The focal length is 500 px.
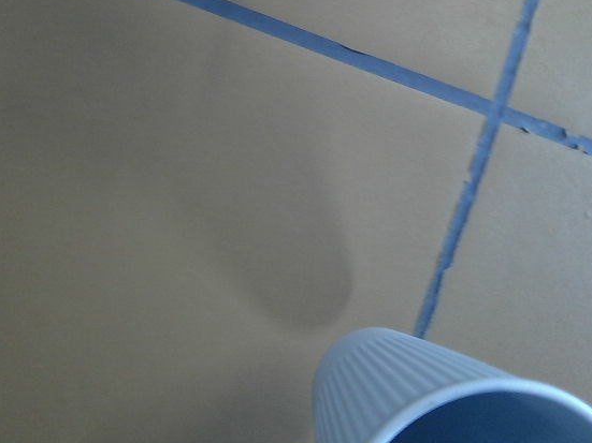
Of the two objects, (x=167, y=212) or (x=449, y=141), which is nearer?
(x=167, y=212)

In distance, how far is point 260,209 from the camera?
11.35 inches

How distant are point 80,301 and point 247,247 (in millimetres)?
97

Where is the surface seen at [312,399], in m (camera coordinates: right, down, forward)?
(0.009, 0.103, 0.289)

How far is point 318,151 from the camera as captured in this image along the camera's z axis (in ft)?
0.957

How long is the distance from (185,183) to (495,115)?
19.1 cm

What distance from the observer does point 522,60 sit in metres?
0.307

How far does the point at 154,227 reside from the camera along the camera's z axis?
0.921 feet

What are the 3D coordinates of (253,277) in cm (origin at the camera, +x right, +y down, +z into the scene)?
(-2.5, 3.2, 28.9)

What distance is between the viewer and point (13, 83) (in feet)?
0.881

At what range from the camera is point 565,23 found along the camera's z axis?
31.0 cm

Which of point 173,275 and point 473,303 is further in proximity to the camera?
point 473,303

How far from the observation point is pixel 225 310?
0.287 meters

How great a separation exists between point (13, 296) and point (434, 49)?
279 millimetres

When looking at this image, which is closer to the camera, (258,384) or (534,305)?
(258,384)

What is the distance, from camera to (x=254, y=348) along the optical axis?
290 millimetres

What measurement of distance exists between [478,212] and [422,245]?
4.0 cm

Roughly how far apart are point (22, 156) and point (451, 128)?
0.808 ft

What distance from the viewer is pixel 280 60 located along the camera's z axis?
0.287 metres

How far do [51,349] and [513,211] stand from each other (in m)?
0.281

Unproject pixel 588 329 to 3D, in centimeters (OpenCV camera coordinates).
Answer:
(18.5, 6.9, 31.8)
